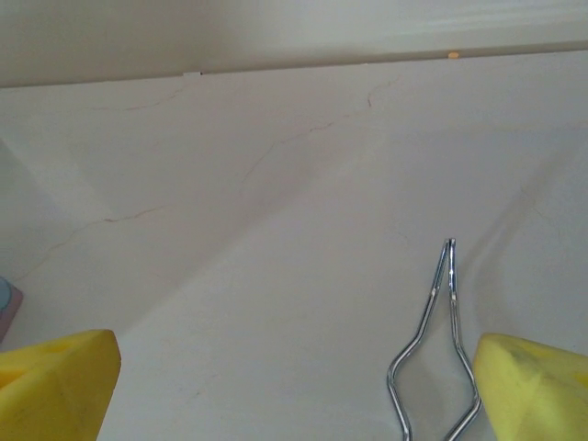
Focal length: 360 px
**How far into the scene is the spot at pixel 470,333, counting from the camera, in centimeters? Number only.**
18.7

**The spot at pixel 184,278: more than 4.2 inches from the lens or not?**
Yes

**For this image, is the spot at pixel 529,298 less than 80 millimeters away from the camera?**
No

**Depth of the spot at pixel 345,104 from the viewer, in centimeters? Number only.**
34.6

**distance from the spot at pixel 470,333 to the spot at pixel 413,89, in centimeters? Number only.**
24.5

